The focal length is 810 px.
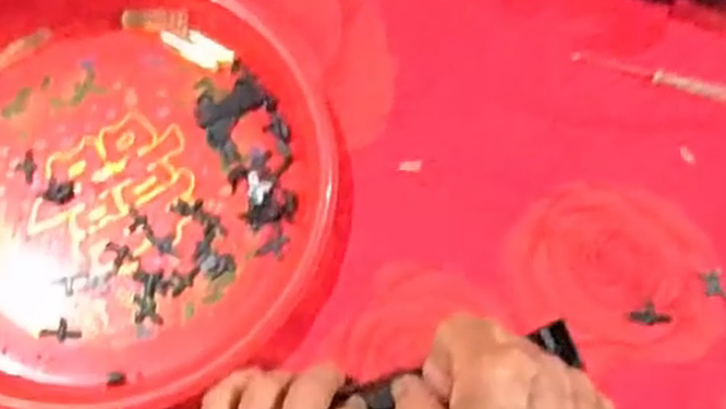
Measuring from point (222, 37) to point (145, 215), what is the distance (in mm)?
119

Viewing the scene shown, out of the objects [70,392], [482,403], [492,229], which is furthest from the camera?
[492,229]

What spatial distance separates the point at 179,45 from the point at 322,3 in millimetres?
92

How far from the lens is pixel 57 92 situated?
463 millimetres

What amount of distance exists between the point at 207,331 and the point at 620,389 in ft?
0.695

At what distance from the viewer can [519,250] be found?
0.443 meters

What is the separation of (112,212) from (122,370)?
86 mm

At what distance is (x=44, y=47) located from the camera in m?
0.468

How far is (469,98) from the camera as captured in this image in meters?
0.478

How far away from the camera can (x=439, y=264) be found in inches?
17.62

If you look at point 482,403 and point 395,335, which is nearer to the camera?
point 482,403

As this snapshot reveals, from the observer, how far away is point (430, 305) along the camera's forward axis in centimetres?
44.0

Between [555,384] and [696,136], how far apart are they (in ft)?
0.659

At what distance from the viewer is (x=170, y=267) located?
0.432 metres

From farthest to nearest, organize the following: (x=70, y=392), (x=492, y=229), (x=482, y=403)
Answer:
(x=492, y=229), (x=70, y=392), (x=482, y=403)

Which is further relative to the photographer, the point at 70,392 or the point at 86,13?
the point at 86,13

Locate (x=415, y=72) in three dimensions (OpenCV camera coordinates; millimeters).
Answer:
(31, -79, 486)

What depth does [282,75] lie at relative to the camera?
45.9cm

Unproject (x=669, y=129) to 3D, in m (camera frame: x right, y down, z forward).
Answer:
(0.170, -0.042, 0.470)

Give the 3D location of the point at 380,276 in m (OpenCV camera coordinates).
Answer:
(0.009, 0.039, 0.445)

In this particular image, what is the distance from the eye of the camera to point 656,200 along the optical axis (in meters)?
0.461

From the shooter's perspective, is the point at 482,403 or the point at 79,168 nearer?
the point at 482,403

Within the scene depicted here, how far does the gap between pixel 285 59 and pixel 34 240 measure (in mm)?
172
